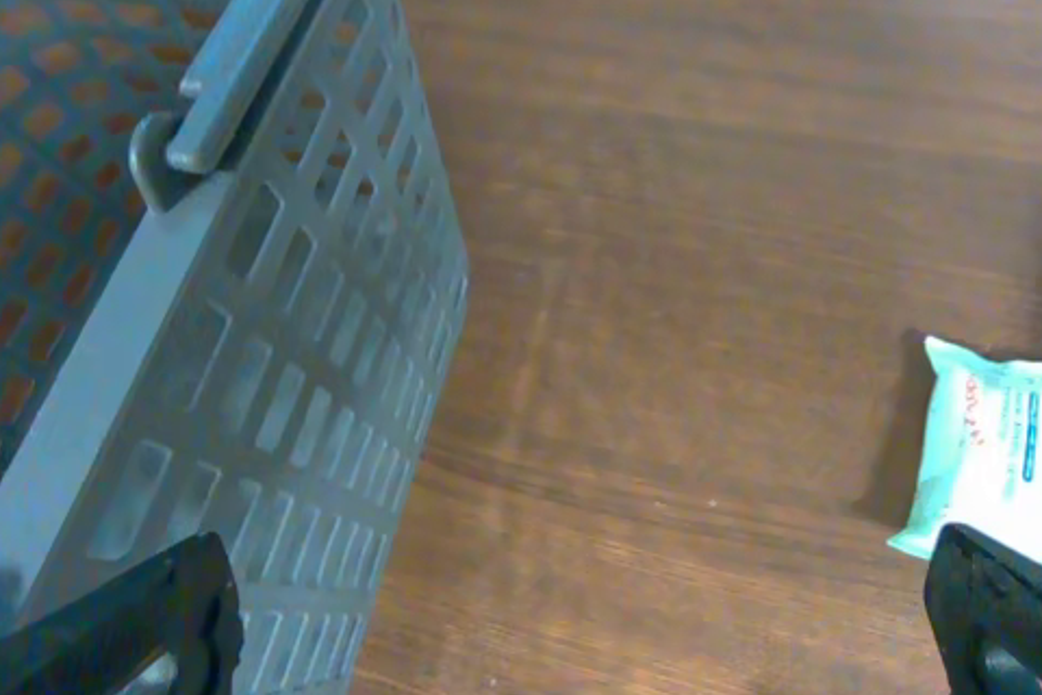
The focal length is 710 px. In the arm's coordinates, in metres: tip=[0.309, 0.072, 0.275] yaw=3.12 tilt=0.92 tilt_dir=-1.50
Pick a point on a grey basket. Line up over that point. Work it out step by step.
Grey basket: pixel (302, 361)
Where the gripper would land: (651, 639)
Offset right in the picture ≈ -0.106 m
Offset up in the picture ≈ 0.078 m
Picture right, in the arm's axes = (cos(yaw), sin(yaw)) = (cos(3.12), sin(3.12)) = (-1.000, 0.022)
Picture up, in the arm's axes = (-sin(yaw), cos(yaw)) = (-0.022, -1.000)
Move = offset right × picture right + offset up × picture up = -0.106 × (-1.000, 0.022) + 0.078 × (-0.022, -1.000) = (0.104, -0.080) m
Goal = tip + move = (0.309, 0.072) + (0.104, -0.080) = (0.413, -0.008) m
Distance to move = √(0.104² + (-0.080)²) = 0.131 m
Lined up before moving (within 0.02 m)? 0.131 ≥ 0.02, so no
